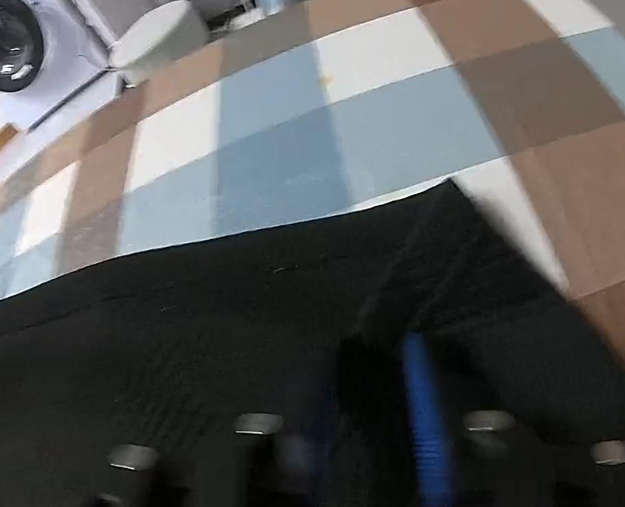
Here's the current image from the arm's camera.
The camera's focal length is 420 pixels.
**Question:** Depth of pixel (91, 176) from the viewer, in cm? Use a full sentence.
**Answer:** Pixel (91, 176) has a depth from the camera of 28.5 centimeters.

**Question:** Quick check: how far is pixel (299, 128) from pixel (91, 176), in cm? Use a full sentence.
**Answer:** The distance of pixel (299, 128) from pixel (91, 176) is about 17.9 centimeters.

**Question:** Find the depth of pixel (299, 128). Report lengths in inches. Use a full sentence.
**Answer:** The range from the camera to pixel (299, 128) is 8.5 inches.

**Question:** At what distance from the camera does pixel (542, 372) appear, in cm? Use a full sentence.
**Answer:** The distance from the camera to pixel (542, 372) is 11.2 centimeters.

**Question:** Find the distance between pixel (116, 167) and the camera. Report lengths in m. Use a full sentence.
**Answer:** The distance between the lens and pixel (116, 167) is 0.274 meters.

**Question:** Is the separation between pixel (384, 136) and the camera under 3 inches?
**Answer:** No.

